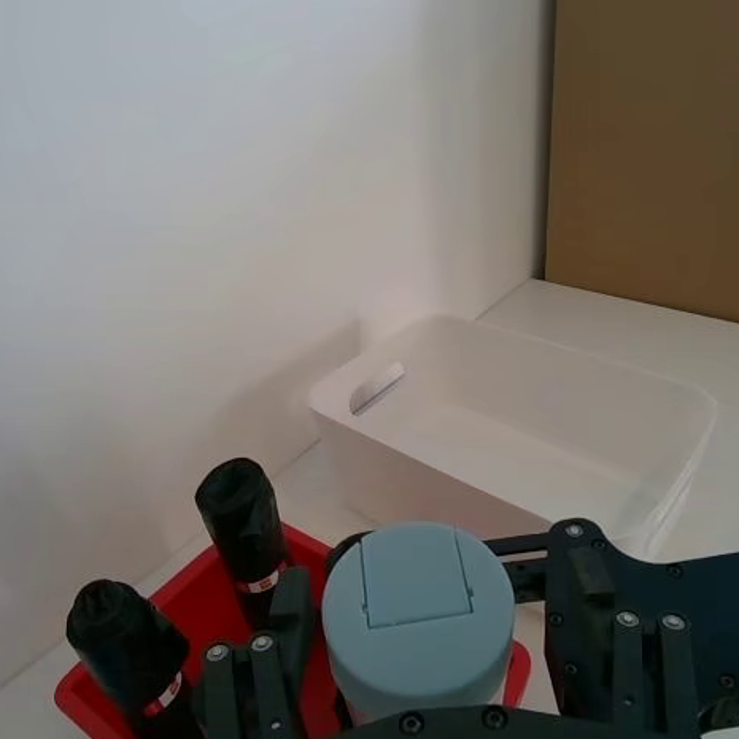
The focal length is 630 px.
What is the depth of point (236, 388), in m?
0.563
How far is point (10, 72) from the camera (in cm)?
35.9
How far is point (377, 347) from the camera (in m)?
0.612
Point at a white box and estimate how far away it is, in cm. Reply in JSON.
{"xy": [487, 429], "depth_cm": 65.7}
